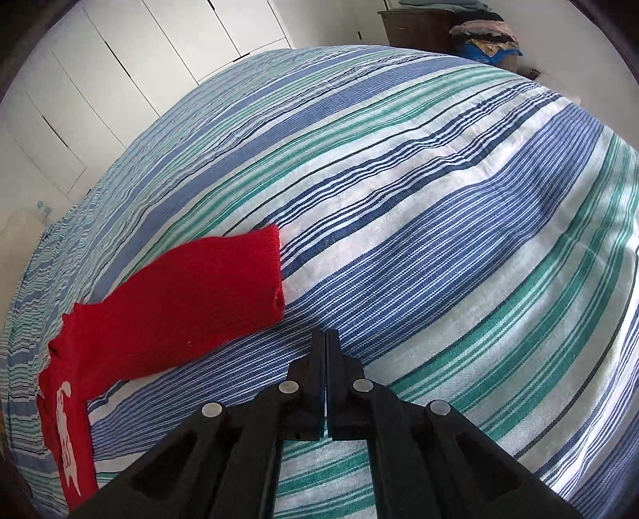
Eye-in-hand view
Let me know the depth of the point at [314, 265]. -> roughly 4.6 inches
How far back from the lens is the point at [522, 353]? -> roughly 2.7 inches
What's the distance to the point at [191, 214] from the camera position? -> roughly 7.0 inches
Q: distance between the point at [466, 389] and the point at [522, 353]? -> roughly 1.1 inches
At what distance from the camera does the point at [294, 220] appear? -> roughly 5.3 inches
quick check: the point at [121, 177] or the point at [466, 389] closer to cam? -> the point at [466, 389]
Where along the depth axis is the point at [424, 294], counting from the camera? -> roughly 3.7 inches
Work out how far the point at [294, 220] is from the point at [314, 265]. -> roughly 1.3 inches
